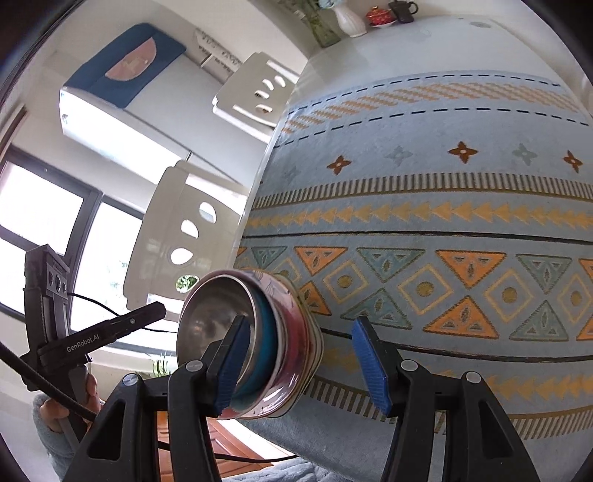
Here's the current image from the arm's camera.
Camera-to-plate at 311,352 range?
8.8 inches
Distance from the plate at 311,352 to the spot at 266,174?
14.2 inches
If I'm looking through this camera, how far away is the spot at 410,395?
2.4 inches
